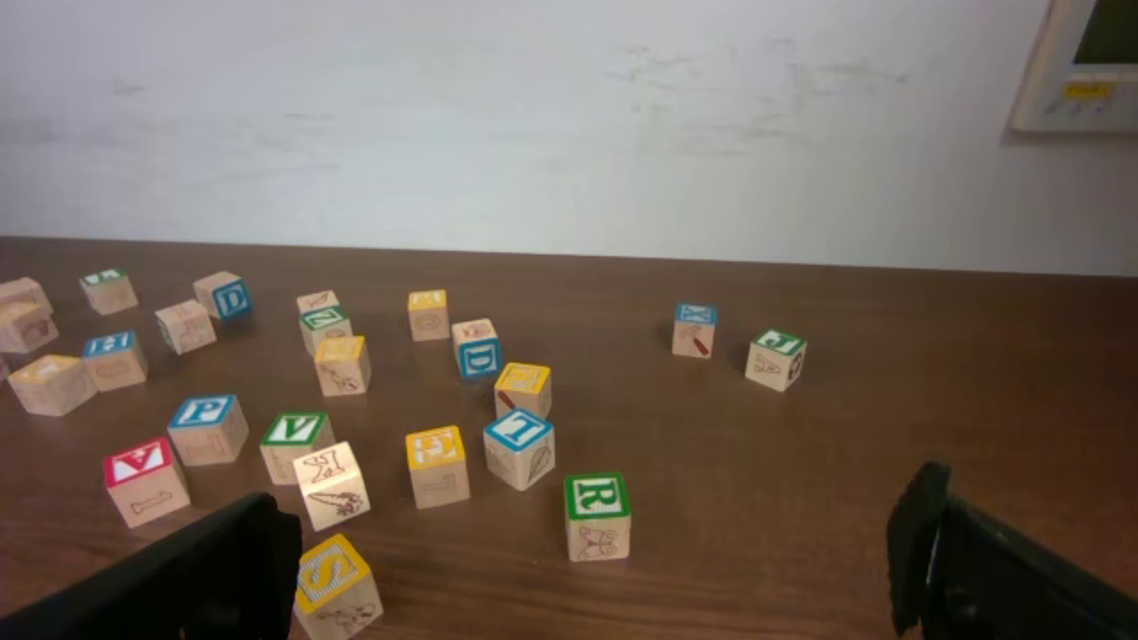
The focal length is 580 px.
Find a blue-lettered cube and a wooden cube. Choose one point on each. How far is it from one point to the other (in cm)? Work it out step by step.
Blue-lettered cube: pixel (207, 429), depth: about 34.5 cm
Wooden cube: pixel (148, 491), depth: about 31.3 cm
Gap across the image: about 3.1 cm
Depth gap = 34.5 - 31.3 = 3.2 cm
Distance = sqrt(gap across the image^2 + depth gap^2) = sqrt(3.1^2 + 3.2^2) = 4.5 cm
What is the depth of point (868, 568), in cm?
28.6
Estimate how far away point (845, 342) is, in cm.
48.0
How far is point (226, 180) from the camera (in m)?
0.65
